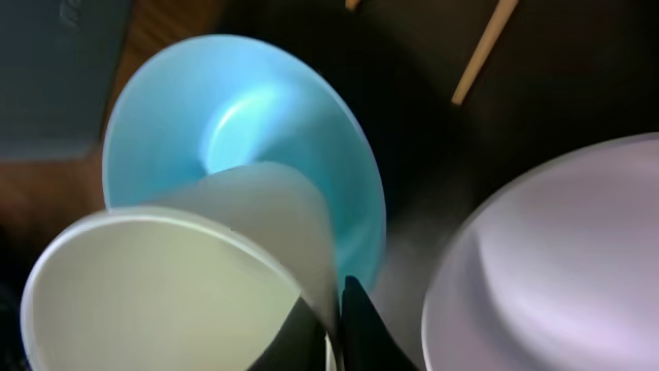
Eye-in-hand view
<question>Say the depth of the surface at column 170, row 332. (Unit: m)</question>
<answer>About 0.11 m.</answer>
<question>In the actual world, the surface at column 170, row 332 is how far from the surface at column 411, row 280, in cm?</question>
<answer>Somewhere around 10 cm.</answer>
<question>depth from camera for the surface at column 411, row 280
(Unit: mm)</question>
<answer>The camera is 152 mm from the surface at column 411, row 280.</answer>
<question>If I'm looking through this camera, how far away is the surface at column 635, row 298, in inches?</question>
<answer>5 in or so.</answer>
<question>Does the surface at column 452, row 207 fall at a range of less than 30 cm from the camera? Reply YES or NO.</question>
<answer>YES</answer>
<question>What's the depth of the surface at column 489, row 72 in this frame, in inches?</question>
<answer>I'd say 5 in.</answer>
